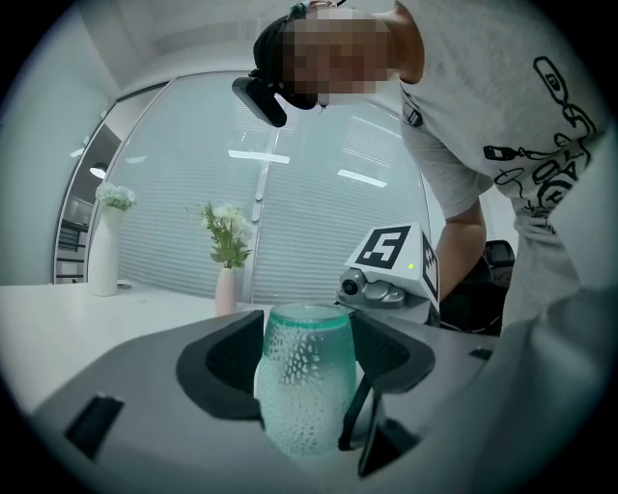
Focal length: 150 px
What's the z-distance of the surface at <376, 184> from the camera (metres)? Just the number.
0.792

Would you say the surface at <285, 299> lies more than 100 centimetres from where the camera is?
no

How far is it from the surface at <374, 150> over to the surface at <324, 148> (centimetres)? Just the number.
37.2

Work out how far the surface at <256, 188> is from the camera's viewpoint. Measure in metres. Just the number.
0.617

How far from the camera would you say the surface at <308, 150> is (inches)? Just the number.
28.1

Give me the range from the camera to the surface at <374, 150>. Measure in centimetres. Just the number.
83.6

